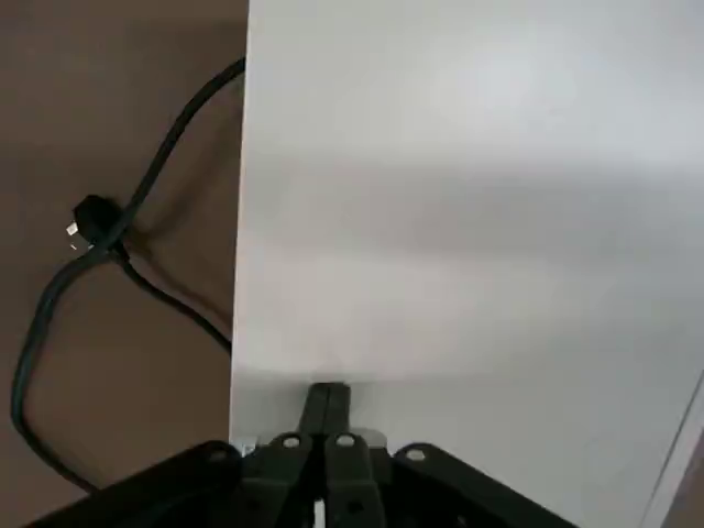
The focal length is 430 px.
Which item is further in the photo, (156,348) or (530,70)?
(156,348)

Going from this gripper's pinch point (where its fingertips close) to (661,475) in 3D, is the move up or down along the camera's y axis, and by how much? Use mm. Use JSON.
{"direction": "down", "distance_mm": 40}

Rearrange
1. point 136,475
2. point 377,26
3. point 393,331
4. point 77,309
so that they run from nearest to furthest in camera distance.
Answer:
1. point 136,475
2. point 377,26
3. point 393,331
4. point 77,309

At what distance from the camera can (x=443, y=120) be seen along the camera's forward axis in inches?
5.06

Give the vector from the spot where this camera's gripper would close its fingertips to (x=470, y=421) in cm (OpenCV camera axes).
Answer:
(5.3, 0.8, 0.8)

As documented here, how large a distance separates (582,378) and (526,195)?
78 mm

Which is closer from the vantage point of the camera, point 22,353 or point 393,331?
point 393,331

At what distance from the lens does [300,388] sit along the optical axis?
152 mm

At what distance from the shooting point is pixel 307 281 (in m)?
0.140

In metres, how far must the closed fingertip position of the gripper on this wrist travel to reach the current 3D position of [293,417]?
0.014

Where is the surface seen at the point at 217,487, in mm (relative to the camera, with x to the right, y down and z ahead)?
(-29, 47, 91)

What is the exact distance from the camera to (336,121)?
0.126 metres

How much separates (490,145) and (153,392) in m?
0.363

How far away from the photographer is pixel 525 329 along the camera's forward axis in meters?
0.154

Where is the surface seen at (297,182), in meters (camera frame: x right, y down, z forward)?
(-0.017, -0.027, 0.130)

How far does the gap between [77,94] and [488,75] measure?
30.5 centimetres

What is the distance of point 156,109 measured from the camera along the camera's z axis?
1.018 feet

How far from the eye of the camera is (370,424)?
0.160 metres

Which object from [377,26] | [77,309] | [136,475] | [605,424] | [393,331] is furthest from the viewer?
[77,309]

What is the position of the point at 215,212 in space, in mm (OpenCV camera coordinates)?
(-110, -45, 337)

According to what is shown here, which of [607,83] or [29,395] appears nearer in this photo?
[607,83]

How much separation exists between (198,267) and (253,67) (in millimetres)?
257

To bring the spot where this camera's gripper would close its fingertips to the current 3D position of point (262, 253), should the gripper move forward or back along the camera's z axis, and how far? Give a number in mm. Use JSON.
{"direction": "back", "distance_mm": 20}

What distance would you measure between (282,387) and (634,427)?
0.146m

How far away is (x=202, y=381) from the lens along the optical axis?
37.9 cm

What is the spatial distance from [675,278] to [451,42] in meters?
0.118

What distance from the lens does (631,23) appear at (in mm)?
126
